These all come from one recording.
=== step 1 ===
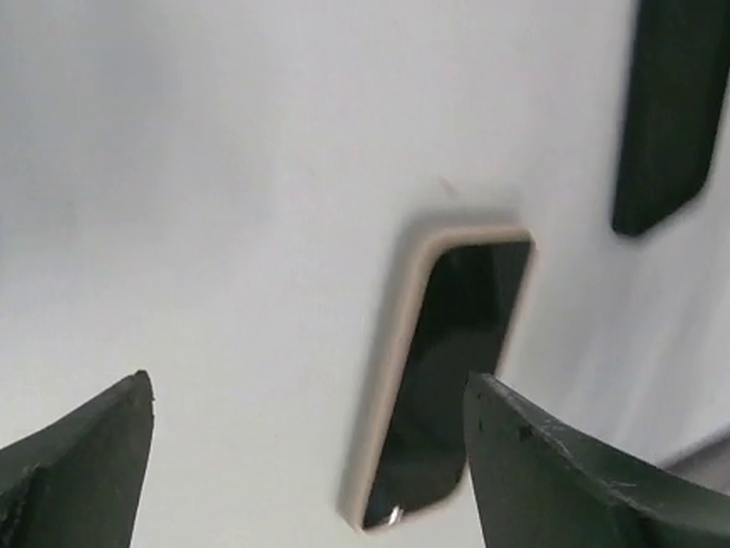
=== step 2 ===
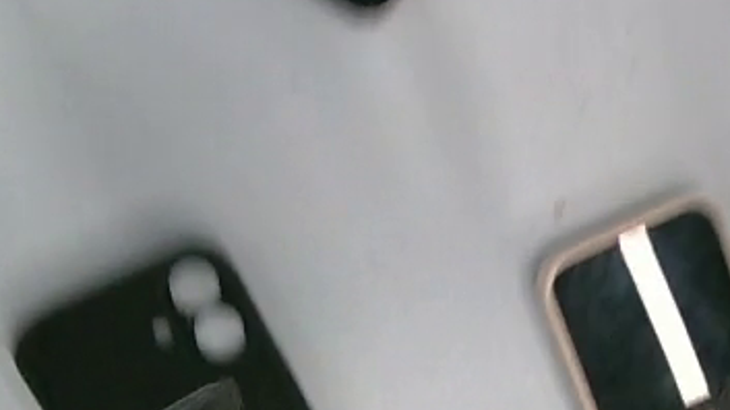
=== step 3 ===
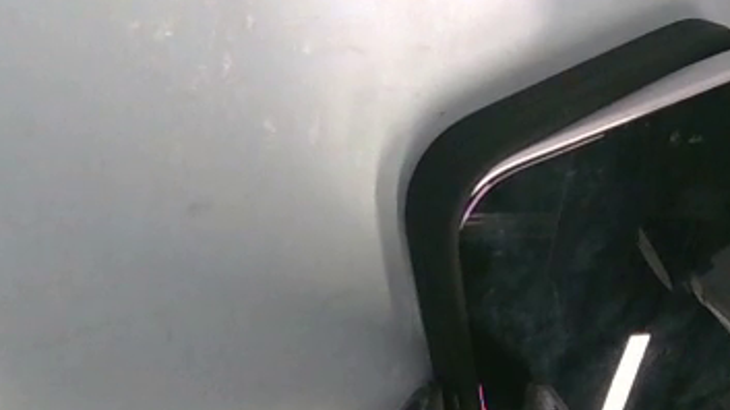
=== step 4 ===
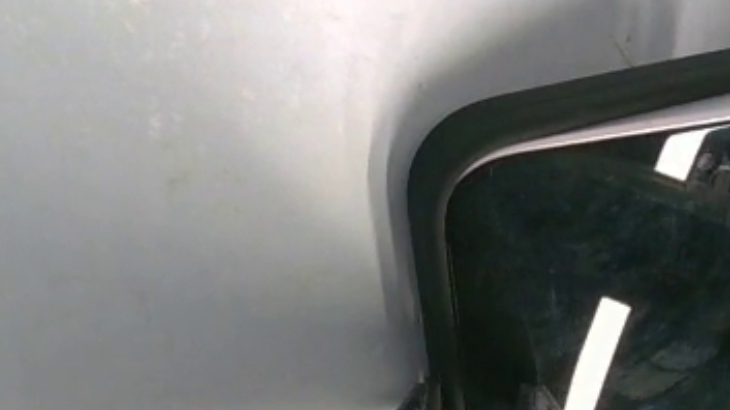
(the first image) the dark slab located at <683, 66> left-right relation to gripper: Right
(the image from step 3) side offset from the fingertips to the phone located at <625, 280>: 1.1 inches to the right
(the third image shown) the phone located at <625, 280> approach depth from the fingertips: 0.6 inches
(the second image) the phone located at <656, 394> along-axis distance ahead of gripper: 3.5 inches
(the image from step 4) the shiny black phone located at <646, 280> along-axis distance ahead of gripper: 0.4 inches
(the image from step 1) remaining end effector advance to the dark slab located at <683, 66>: 8.2 inches
